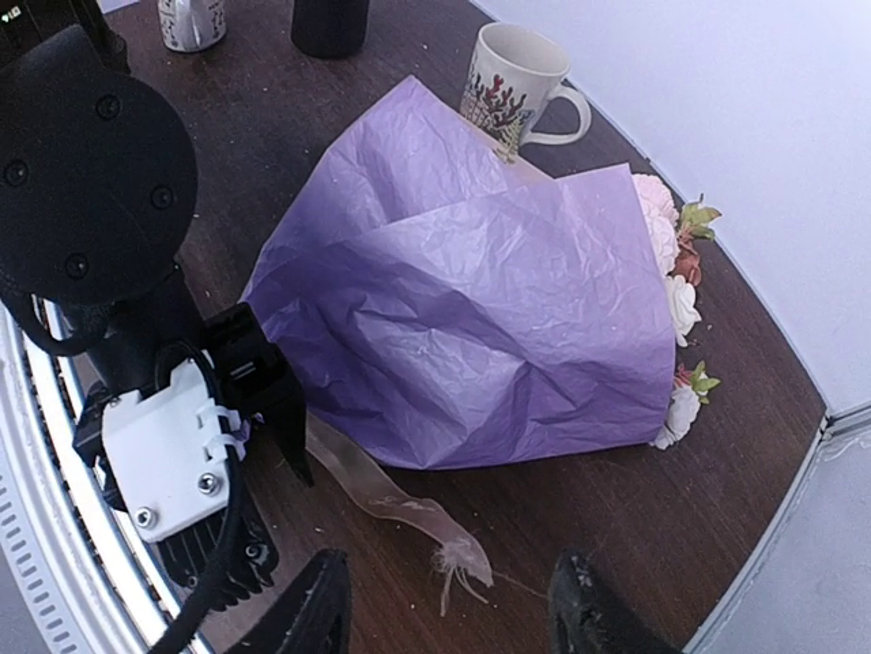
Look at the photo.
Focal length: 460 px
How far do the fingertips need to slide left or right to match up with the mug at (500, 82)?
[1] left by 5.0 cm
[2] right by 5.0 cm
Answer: 2
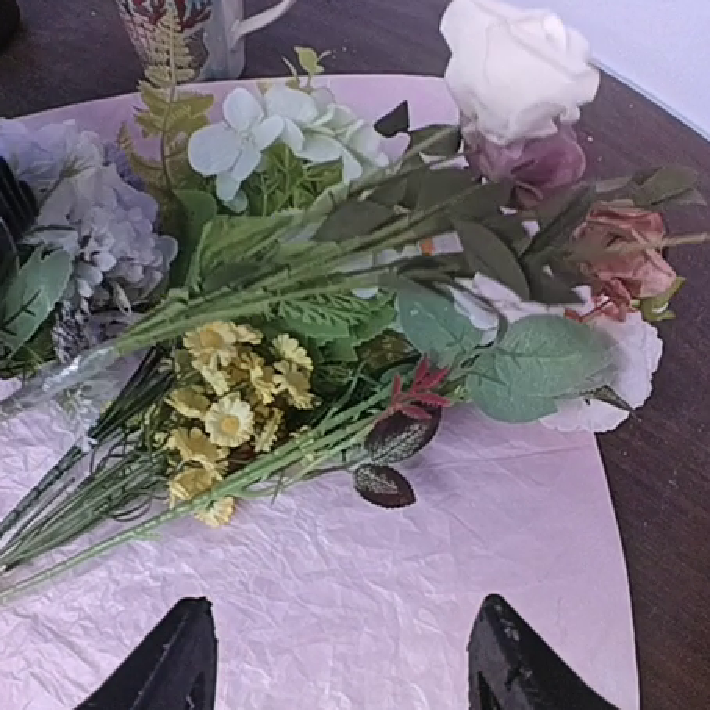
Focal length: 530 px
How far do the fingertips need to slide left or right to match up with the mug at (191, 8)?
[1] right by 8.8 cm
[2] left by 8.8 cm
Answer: 2
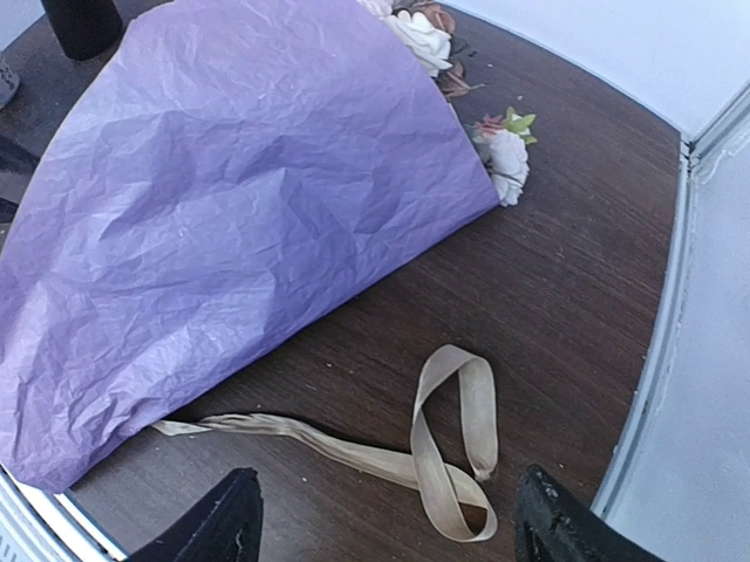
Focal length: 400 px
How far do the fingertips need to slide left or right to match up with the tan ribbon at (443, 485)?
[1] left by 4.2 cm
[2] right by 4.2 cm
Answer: 2
